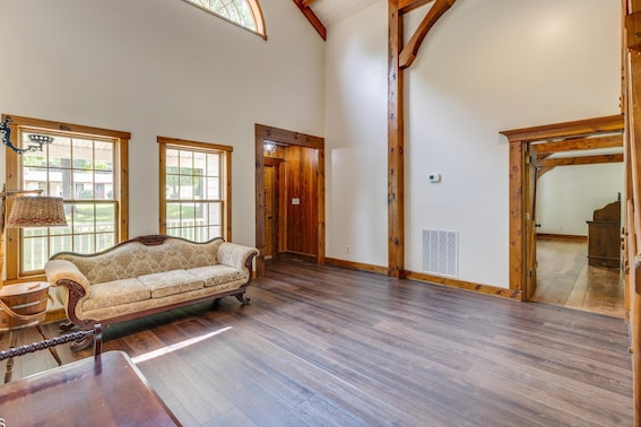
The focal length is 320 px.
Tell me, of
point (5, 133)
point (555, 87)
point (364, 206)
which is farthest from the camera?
point (364, 206)

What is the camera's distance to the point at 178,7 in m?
4.20

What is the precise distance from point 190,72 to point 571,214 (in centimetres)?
1204

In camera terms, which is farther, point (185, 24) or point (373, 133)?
point (373, 133)

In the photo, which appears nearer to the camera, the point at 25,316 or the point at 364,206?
the point at 25,316

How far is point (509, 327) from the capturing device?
11.2 ft

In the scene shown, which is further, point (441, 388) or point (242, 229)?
point (242, 229)

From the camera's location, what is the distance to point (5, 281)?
3067mm

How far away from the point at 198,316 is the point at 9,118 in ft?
8.91

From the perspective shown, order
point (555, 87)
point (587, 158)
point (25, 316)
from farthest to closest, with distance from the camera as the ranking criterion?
point (587, 158) → point (555, 87) → point (25, 316)

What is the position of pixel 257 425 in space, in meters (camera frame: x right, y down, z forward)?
(-0.38, 1.24, 1.91)

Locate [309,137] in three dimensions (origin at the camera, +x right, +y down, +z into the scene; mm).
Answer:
(-224, -1463, 6062)

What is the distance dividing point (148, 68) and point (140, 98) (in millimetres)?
426

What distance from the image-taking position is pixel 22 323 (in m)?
2.24

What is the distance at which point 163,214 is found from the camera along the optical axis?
13.6ft

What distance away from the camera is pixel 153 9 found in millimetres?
3968

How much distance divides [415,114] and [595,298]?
3487 mm

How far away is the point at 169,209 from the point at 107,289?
1485 millimetres

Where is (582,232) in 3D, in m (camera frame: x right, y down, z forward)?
(8.32, 0.58, 10.53)

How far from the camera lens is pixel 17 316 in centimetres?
221

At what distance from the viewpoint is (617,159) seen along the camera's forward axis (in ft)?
21.8

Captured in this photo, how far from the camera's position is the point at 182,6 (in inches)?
167

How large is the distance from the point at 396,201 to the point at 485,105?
6.08 ft
